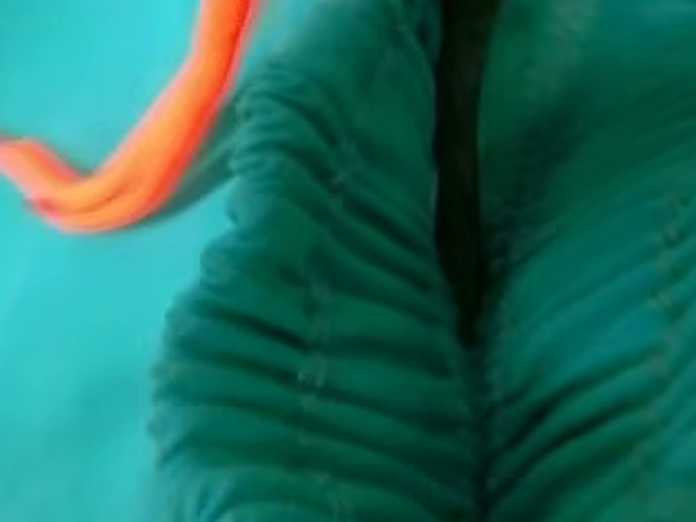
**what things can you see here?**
there's ruched green fabric with stitching, a bright orange strip that looks like a cord, and a plain turquoise surface.

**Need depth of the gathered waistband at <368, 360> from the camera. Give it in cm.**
Approx. 7.4 centimeters.

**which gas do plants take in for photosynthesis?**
carbon dioxide

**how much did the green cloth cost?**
there's no way to tell the price of the cloth from this photo.

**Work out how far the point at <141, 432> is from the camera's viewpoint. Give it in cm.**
Approx. 14.9 centimeters.

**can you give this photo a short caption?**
a close-up of gathered green fabric with a bright orange cord-like strip beside it.

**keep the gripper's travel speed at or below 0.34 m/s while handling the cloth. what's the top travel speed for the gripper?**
0.34 m/s

